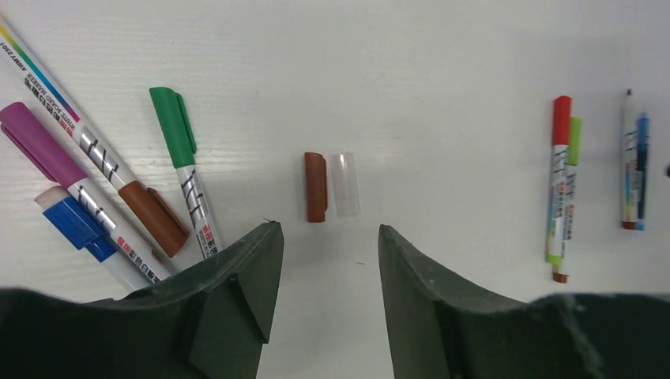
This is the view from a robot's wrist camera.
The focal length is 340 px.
[INFO] end effector advance needed to reach the brown cap near (145, 201): 2.1 centimeters
[INFO] forward distance from the jaw tips along the tool axis to the red cap near (564, 100): 16.0 centimeters
[INFO] end effector approach distance the blue pen near (643, 121): 18.6 centimeters
